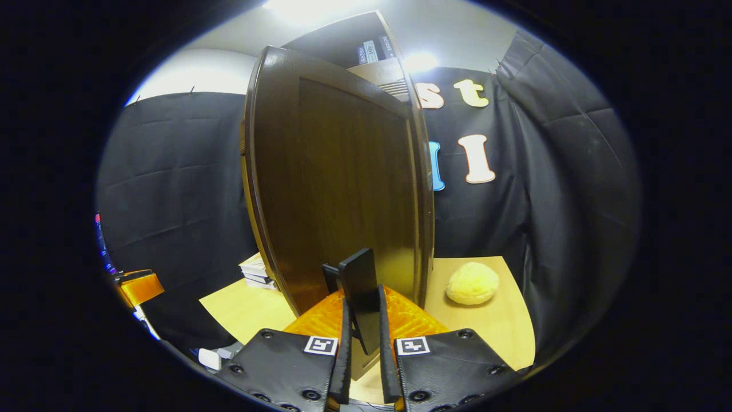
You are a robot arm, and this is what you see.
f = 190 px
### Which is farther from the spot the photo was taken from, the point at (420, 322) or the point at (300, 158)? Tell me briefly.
The point at (300, 158).

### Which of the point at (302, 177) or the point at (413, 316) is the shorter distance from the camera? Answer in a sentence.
It's the point at (413, 316).

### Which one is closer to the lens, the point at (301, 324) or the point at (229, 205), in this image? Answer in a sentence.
That's the point at (301, 324).

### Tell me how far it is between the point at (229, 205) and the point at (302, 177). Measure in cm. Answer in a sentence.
I get 125.2 centimeters.

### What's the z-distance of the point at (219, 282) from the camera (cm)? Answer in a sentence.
It's 99.2 centimeters away.

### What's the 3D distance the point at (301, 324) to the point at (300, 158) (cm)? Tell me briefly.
roughly 13.0 centimeters

